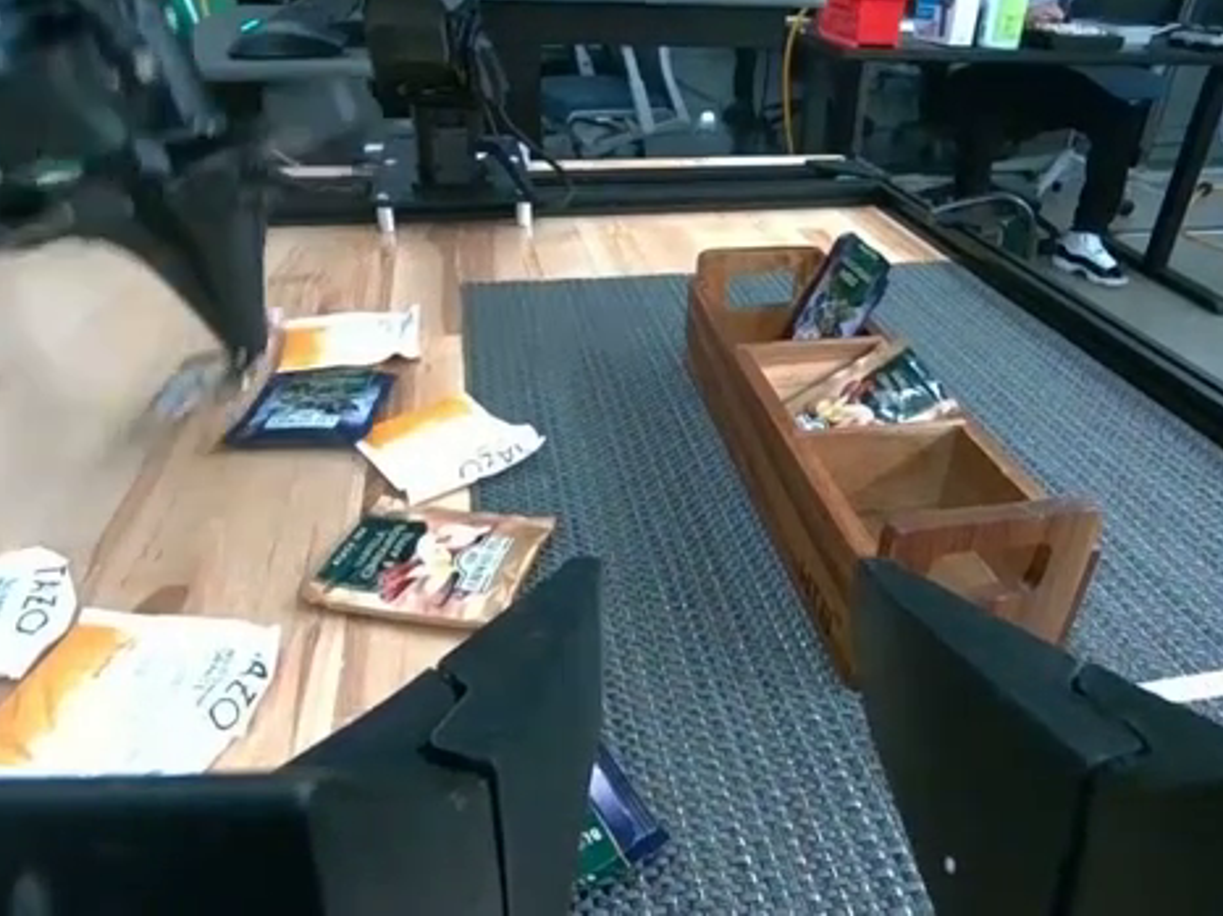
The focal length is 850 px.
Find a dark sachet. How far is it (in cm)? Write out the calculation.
Pixel: (316, 408)
Opposite edges: (250, 408), (381, 408)
Size in pixels = 381 − 250 = 131 px
Physical size ≈ 6.4 cm
Depth = focal length × physical size ÷ size in pixels = 850 × 6.4 ÷ 131 = 41.5 cm
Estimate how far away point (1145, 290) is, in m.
2.87
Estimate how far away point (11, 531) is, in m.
0.33
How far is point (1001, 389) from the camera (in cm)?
45.8
